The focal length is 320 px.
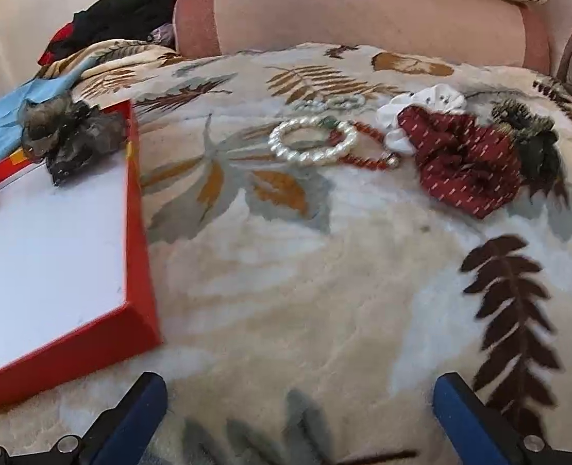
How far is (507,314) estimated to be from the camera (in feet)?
0.40

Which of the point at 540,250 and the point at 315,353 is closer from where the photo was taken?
the point at 315,353

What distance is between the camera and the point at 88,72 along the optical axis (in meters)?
0.47

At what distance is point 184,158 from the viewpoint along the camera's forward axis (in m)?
0.23

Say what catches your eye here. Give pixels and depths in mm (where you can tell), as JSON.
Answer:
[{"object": "red-rimmed tray", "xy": [137, 226]}, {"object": "dark red dotted scrunchie", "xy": [466, 167], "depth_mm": 166}, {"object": "red bead bracelet", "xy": [368, 154]}, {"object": "pearl bracelet", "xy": [312, 141]}, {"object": "grey-brown scrunchie", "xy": [69, 136], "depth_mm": 209}, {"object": "pink bolster", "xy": [350, 15], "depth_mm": 482}]

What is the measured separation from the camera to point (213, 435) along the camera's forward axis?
93 mm

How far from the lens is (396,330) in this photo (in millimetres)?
121

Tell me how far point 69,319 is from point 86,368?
36mm

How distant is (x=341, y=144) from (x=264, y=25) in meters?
0.45

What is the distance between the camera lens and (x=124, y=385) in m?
0.11

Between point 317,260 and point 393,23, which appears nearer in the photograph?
point 317,260

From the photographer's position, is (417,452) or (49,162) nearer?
(417,452)

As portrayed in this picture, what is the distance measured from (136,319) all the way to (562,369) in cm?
18.7

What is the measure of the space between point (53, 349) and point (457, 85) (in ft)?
1.56

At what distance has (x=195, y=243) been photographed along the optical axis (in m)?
0.17

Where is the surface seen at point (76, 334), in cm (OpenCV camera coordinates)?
(-7.7, 3.3, 9.2)

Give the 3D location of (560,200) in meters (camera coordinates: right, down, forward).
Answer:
(0.222, -0.038, 0.187)

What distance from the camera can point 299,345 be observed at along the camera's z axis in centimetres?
11.9
